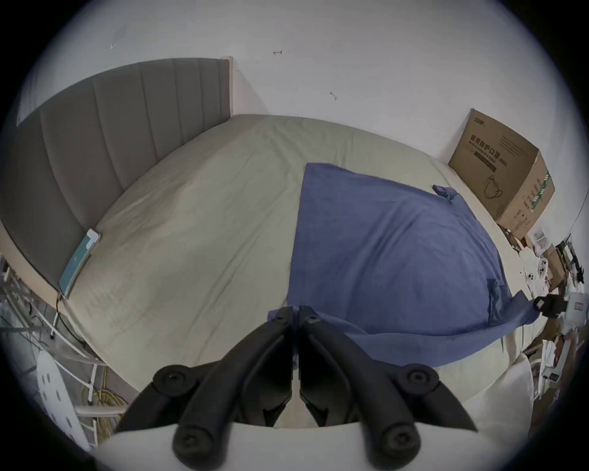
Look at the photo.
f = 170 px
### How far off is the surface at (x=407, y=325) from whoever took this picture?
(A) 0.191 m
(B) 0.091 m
A

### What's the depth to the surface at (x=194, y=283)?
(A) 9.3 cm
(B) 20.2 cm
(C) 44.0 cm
B

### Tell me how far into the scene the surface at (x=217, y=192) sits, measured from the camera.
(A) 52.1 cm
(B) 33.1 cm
B

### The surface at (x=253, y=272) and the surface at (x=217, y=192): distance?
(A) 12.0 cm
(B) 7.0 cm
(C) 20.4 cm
C

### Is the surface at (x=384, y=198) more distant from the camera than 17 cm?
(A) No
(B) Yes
B

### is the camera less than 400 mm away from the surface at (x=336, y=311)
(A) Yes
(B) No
A

